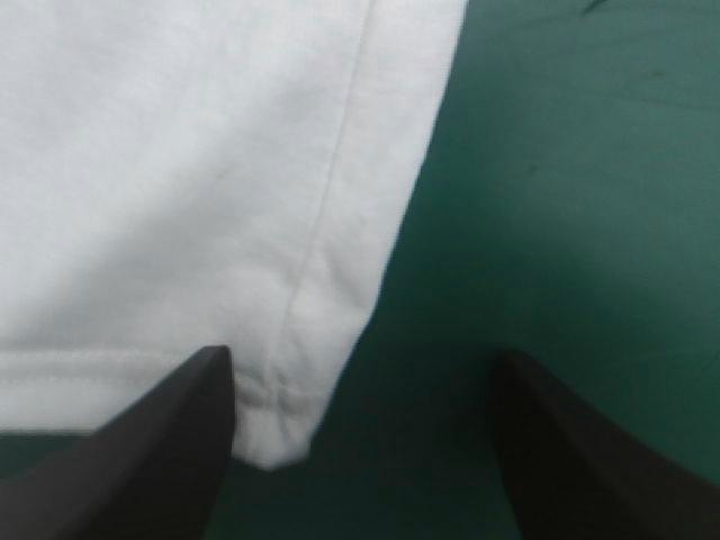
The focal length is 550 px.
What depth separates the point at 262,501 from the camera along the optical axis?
13.8cm

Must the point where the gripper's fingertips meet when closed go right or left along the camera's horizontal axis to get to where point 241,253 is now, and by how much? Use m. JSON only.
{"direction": "left", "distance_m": 0.027}

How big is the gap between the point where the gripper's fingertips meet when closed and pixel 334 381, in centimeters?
0.7

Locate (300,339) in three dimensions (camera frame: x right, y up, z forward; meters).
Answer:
(-0.013, -0.021, 0.121)

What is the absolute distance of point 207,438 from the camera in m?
0.104

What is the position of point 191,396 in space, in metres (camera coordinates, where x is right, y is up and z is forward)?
(-0.029, -0.026, 0.096)

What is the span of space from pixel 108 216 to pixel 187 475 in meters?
0.056

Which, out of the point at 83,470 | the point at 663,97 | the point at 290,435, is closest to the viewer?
the point at 83,470

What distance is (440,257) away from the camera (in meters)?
0.118

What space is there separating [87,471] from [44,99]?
0.078 metres

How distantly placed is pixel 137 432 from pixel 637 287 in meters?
0.097

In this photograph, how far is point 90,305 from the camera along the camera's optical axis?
0.124 meters

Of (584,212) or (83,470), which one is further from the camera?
(584,212)

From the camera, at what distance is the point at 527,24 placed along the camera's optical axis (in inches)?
4.14

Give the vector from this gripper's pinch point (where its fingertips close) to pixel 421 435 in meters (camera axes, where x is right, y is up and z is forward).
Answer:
(0.013, -0.012, 0.006)

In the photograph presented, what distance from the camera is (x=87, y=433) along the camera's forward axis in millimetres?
133

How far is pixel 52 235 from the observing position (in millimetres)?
120

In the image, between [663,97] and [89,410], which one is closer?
[663,97]

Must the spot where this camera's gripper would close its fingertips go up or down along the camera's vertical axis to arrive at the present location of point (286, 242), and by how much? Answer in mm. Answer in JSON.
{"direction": "up", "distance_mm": 32}

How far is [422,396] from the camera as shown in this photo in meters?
0.126

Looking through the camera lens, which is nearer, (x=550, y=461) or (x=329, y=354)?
(x=550, y=461)

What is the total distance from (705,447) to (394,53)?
4.19 inches

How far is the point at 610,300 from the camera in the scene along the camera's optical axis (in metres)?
0.116

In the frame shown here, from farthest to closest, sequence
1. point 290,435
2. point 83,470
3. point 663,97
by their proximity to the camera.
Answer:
point 290,435 > point 663,97 > point 83,470

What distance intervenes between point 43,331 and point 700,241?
14.0 centimetres

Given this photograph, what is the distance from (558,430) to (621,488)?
18mm

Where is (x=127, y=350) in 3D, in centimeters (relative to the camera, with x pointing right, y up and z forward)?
(-5.3, -2.4, 12.7)
